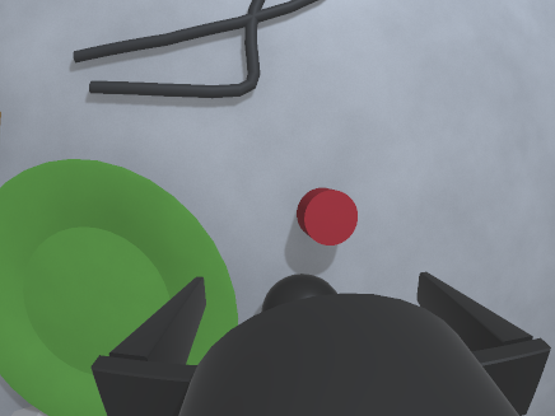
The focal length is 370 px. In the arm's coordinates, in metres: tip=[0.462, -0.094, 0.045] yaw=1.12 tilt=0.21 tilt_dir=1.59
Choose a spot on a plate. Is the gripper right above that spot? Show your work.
Plate: at (83, 279)
Spot straight below the gripper: (287, 256)
Error right in the picture ≈ -0.108 m
Error up in the picture ≈ -0.009 m
Picture right, in the arm's axes = (cos(yaw), sin(yaw)) = (cos(1.12), sin(1.12)) = (0.436, 0.900)
Picture up, in the arm's axes = (-sin(yaw), cos(yaw)) = (-0.900, 0.436)
Move = error right * picture right + error up * picture up = -0.108 * (0.436, 0.900) + (-0.009) * (-0.900, 0.436) = (-0.039, -0.101) m
Goal = tip + move = (0.462, -0.094) + (-0.039, -0.101) = (0.423, -0.195) m
Length of the move = sqrt((-0.039)^2 + (-0.101)^2) = 0.108 m
Lined up (within 0.02 m)? 0.108 >= 0.02, so no
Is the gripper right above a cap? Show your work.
Cap: at (327, 215)
Spot straight below the gripper: (287, 256)
Error right in the picture ≈ 0.016 m
Error up in the picture ≈ 0.023 m
Picture right, in the arm's axes = (cos(yaw), sin(yaw)) = (cos(1.12), sin(1.12)) = (0.436, 0.900)
Picture up, in the arm's axes = (-sin(yaw), cos(yaw)) = (-0.900, 0.436)
Move = error right * picture right + error up * picture up = 0.016 * (0.436, 0.900) + 0.023 * (-0.900, 0.436) = (-0.014, 0.024) m
Goal = tip + move = (0.462, -0.094) + (-0.014, 0.024) = (0.448, -0.070) m
Length of the move = sqrt((-0.014)^2 + 0.024^2) = 0.028 m
Lined up (within 0.02 m)? 0.028 >= 0.02, so no
